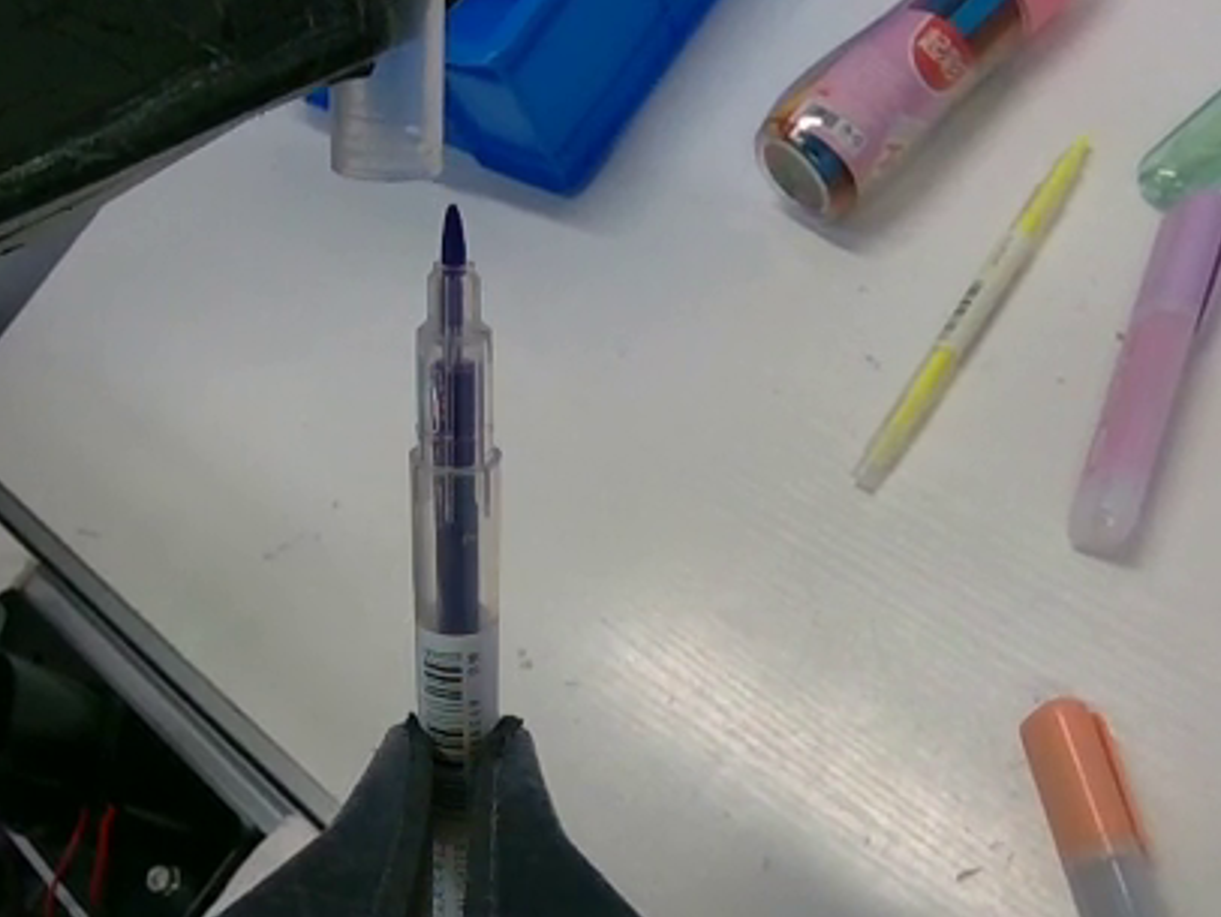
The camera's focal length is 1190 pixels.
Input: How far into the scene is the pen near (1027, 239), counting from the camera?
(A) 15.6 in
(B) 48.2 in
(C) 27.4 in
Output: A
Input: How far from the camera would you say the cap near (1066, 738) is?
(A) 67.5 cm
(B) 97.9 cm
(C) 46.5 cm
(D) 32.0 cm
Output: D
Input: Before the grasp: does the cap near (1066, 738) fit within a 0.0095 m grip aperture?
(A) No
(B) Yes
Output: A
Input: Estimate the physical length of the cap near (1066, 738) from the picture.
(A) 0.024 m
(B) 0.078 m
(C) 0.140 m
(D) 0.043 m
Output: D
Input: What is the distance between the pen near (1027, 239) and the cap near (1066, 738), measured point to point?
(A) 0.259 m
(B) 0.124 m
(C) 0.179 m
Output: C
